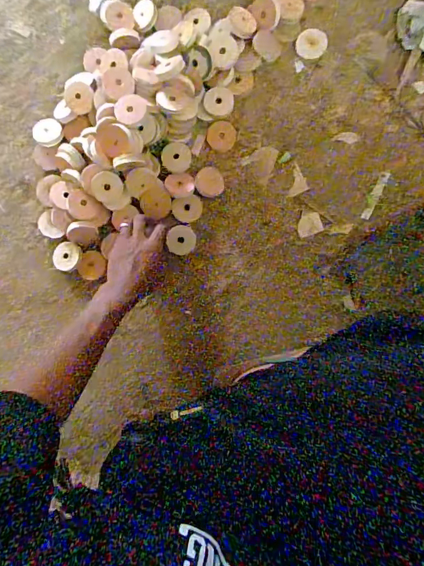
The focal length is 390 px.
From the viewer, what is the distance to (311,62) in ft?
2.151

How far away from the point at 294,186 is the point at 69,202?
1.267 feet

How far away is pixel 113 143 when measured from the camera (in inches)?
24.31

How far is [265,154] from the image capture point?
69.1 cm

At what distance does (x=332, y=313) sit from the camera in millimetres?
601

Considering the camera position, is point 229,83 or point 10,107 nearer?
point 229,83

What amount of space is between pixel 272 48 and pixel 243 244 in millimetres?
329

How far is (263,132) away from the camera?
0.686 m

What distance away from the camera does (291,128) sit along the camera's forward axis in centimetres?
67.9

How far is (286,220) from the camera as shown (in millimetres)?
692

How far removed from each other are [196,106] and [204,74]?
52 mm

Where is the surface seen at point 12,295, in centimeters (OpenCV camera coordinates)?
(-36.8, 2.3, 72.7)

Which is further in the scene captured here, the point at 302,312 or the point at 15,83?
the point at 15,83

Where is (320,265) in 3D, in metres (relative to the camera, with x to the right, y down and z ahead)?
(0.185, -0.031, 0.673)

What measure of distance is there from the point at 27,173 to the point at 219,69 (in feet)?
1.267

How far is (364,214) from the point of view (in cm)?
66.6

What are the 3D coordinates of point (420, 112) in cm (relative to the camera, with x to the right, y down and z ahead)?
(34.4, -28.1, 64.8)

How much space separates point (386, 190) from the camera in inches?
25.80

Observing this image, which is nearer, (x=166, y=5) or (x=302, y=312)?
(x=302, y=312)

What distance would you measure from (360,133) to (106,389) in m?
0.574

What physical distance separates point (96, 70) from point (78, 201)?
223mm
